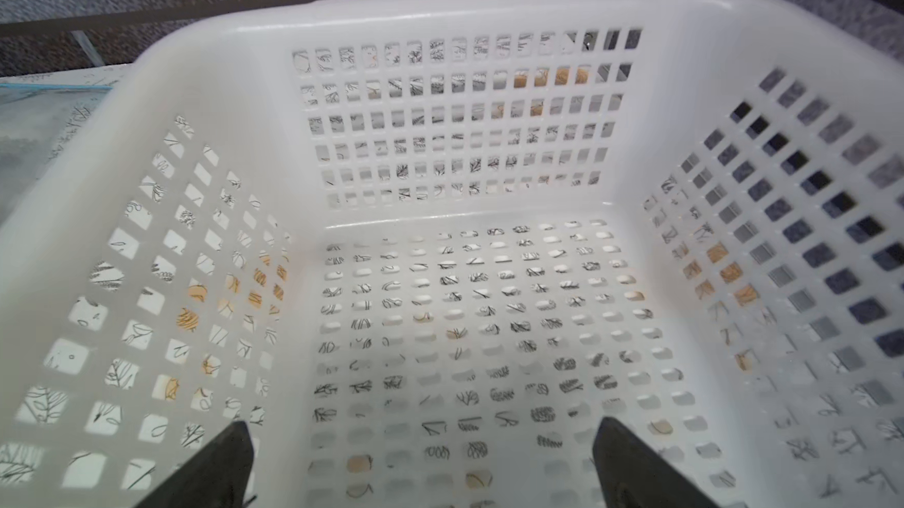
Query: Would you say the end effector should go up or down, in its camera view, to point directly at the white basket at [455, 5]? Reply in plain English.
Result: The gripper should go up.
Query: Along the approach direction, how far must the gripper still advance to reach the white basket at [455, 5]? Reply in plain English.
Result: 0.136 meters in the pointing direction.
Query: Is the white basket at [455, 5] found on the right side of the jaws from the camera's view? Reply YES or NO.
Result: YES
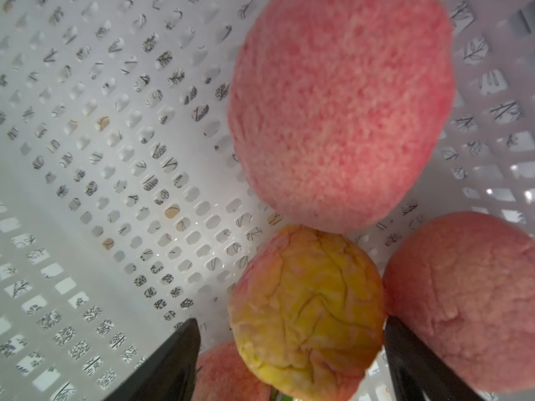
Query: Would you say the end effector should go up or down, in its camera view, to point directly at the basket at [69, 174]? Reply in plain English.
Result: The gripper should go up.
Query: Along the approach direction, how far must the gripper still advance to reach the basket at [69, 174]? Reply in plain English.
Result: 0.063 meters in the pointing direction.
Query: Is the basket at [69, 174] found on the right side of the jaws from the camera's view? Reply YES or NO.
Result: NO
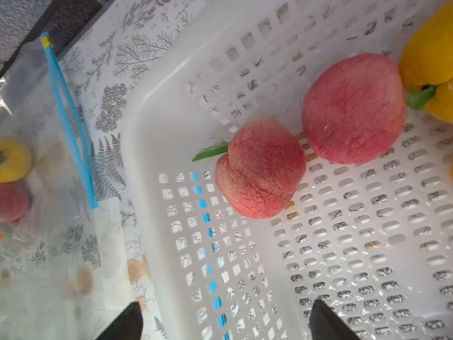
Query: Would you say the end effector should go up or down, in its camera view, to point directly at the peach? Reply in plain English.
Result: The gripper should go up.
Query: Along the approach direction, how far must the gripper still advance to reach the peach? Reply in plain English.
Result: 0.070 meters in the pointing direction.
Query: Is the peach found on the right side of the jaws from the camera's view? Reply YES or NO.
Result: YES
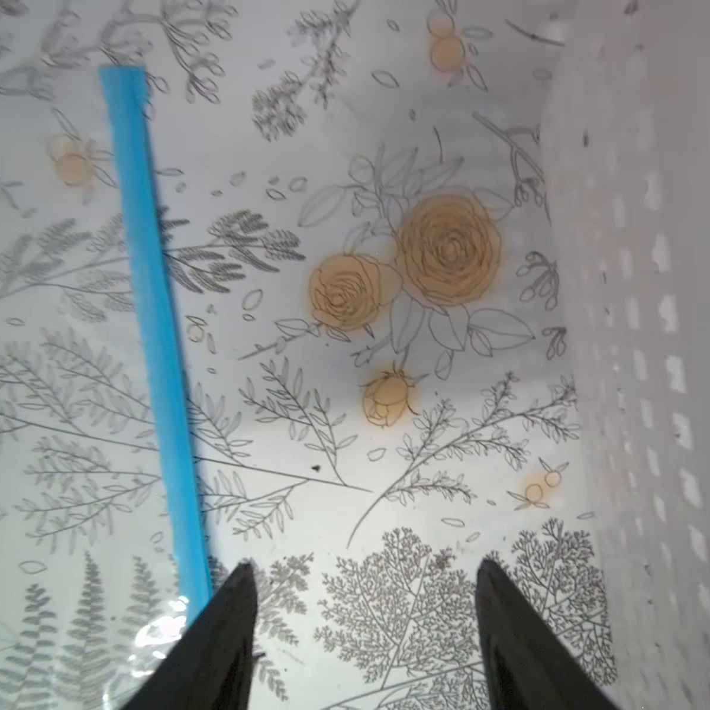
Query: Would you say the end effector should go up or down, in its camera view, to point directly at the zipper at [150, 320]? Reply in plain English.
Result: The gripper should go up.
Query: Along the approach direction, how far must the gripper still advance to reach the zipper at [150, 320]? Reply in plain English.
Result: 0.072 meters in the pointing direction.
Query: Is the zipper at [150, 320] found on the right side of the jaws from the camera's view? Reply YES or NO.
Result: NO
